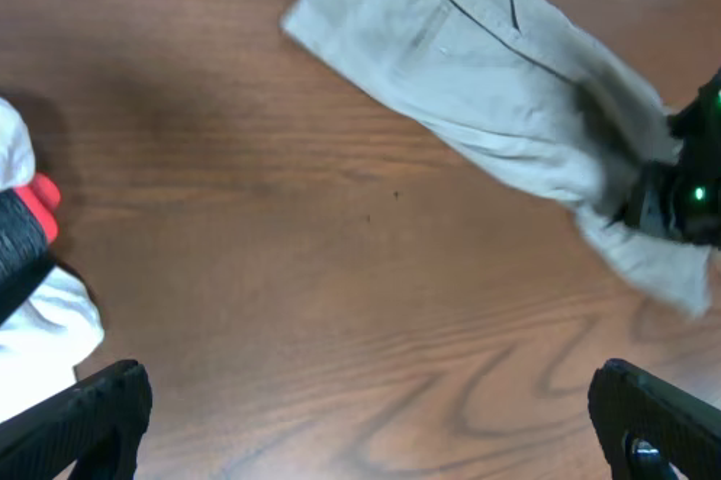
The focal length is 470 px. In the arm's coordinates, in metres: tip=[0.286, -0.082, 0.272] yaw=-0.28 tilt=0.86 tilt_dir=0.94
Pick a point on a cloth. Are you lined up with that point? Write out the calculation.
Cloth: at (435, 29)
Going straight down, the gripper lands at: (229, 382)
Gap right in the image ≈ 0.162 m
Gap up in the image ≈ 0.340 m
Image right, in the arm's axes = (cos(yaw), sin(yaw)) = (cos(-0.28), sin(-0.28)) = (0.961, -0.276)
Image up, in the arm's axes = (-sin(yaw), cos(yaw)) = (0.276, 0.961)
Move = gap right × image right + gap up × image up = 0.162 × (0.961, -0.276) + 0.340 × (0.276, 0.961) = (0.250, 0.282) m
New position = tip + move = (0.286, -0.082) + (0.250, 0.282) = (0.536, 0.200) m
Distance to move = √(0.250² + 0.282²) = 0.377 m
Lined up (within 0.02 m)? 0.377 ≥ 0.02, so no
